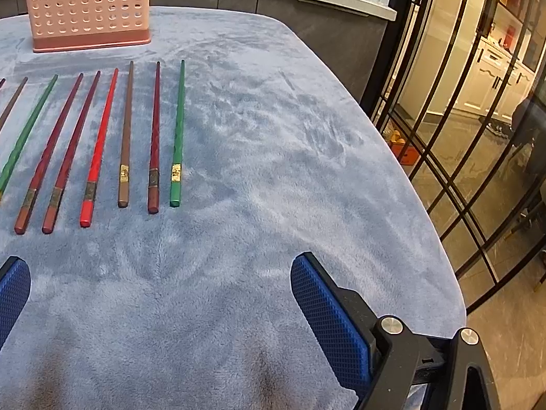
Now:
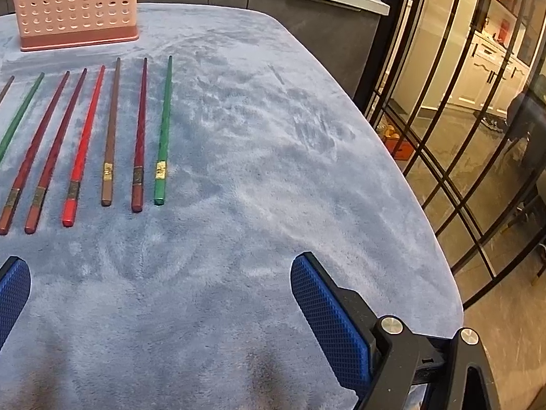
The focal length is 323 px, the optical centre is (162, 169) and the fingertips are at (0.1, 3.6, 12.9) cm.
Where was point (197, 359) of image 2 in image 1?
[213, 356]
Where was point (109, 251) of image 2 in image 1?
[126, 251]
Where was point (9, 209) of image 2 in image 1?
[26, 209]
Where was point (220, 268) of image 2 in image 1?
[234, 269]
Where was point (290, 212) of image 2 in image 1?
[301, 216]
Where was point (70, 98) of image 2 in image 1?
[84, 100]
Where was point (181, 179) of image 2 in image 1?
[196, 182]
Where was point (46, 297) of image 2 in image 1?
[65, 296]
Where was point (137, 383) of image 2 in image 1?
[154, 379]
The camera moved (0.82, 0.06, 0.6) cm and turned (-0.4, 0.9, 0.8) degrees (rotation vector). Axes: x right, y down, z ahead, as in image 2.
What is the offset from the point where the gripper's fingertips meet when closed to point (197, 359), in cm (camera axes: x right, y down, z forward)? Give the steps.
Same point in image 1: (213, 356)
Lens distortion: too large to triangulate
Depth by eye ≈ 15.1 cm
Right of the camera ≈ 1.9 cm
Down from the camera ≈ 10.2 cm
From the fingertips = (right, down, depth) − fingertips = (1.9, 10.2, 15.1) − (0.1, 3.6, 12.9) = (1.8, 6.6, 2.2) cm
If I closed now, would that point be between the fingertips? no
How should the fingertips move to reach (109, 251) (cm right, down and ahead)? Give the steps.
Same point in image 1: (126, 251)
Lens distortion: too large to triangulate
Depth by eye ≈ 20.2 cm
Right of the camera ≈ -3.4 cm
Down from the camera ≈ 5.3 cm
From the fingertips = (right, down, depth) − fingertips = (-3.4, 5.3, 20.2) − (0.1, 3.6, 12.9) = (-3.5, 1.7, 7.3) cm
If I closed now, would that point be between the fingertips? no
